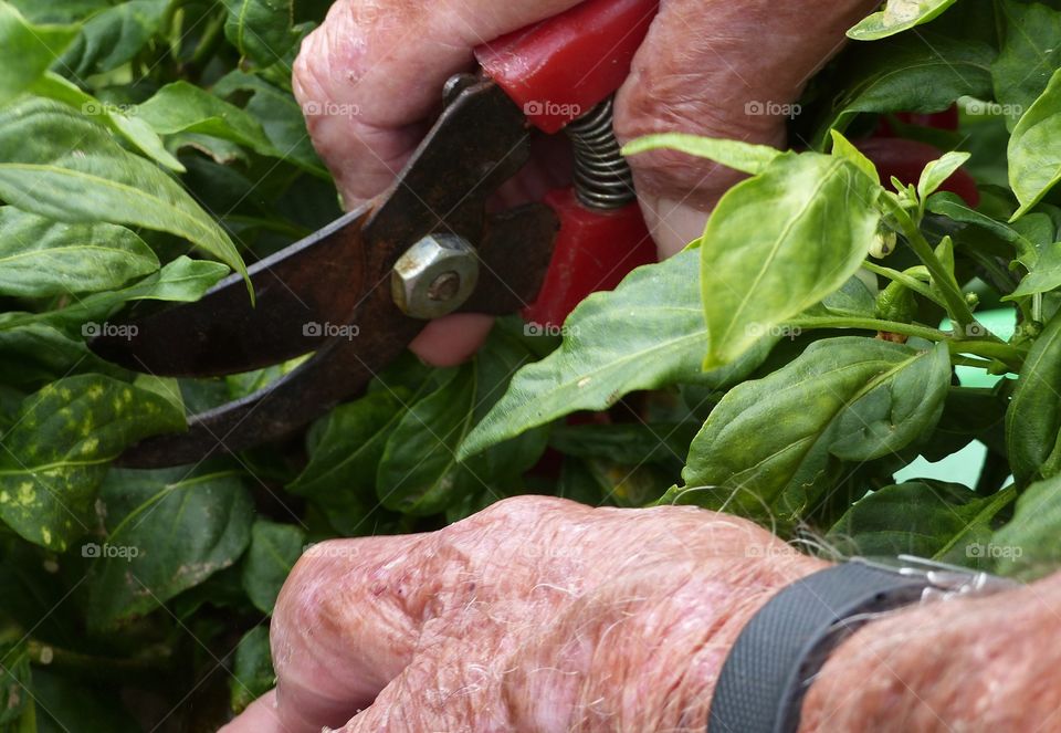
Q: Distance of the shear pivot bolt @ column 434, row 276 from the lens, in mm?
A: Approximately 345 mm.
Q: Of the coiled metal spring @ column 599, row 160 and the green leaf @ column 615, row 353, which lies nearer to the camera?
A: That's the green leaf.
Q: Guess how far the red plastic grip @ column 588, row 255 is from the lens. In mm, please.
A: About 360 mm.
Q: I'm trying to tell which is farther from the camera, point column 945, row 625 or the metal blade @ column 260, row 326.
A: The metal blade @ column 260, row 326, I'd say.
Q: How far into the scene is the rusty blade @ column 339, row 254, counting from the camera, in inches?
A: 13.4 in, roughly.
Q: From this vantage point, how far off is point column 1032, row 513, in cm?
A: Estimated at 27.0 cm.
